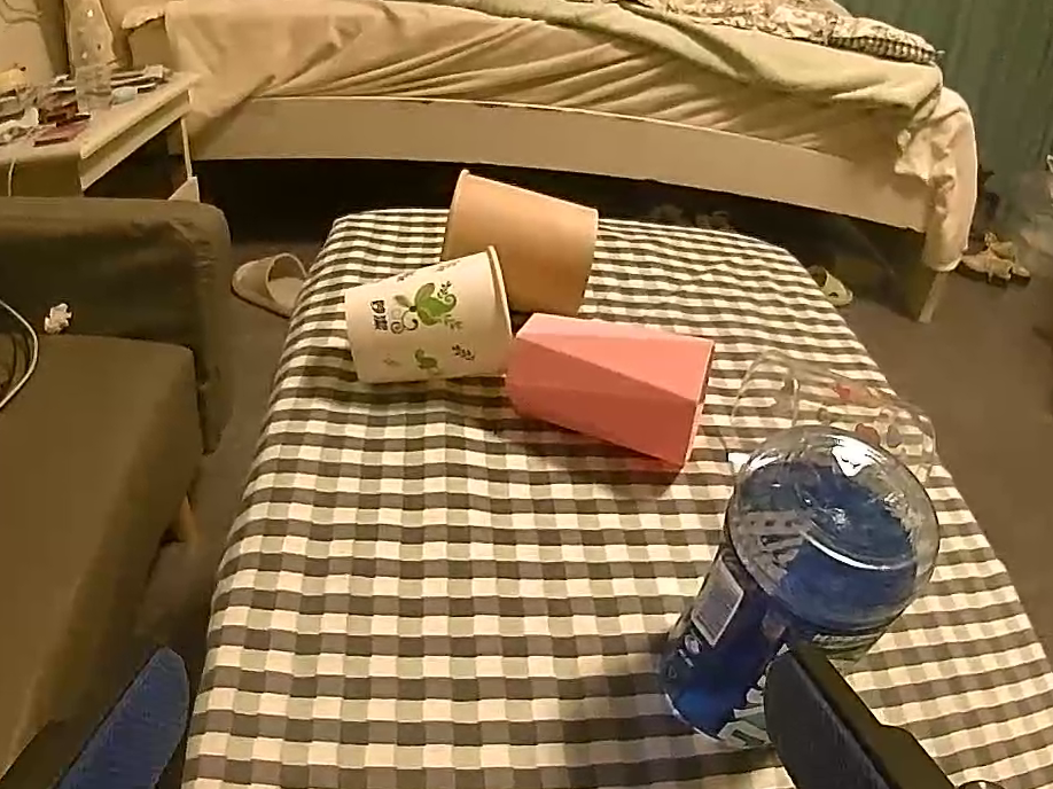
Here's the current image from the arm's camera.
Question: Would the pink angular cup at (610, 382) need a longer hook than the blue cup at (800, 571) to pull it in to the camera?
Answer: yes

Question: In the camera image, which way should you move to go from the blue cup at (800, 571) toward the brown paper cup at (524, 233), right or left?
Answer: left

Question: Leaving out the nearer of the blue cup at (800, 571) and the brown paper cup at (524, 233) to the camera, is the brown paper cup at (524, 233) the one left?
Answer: yes

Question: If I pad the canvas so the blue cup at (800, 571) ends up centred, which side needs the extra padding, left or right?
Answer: right

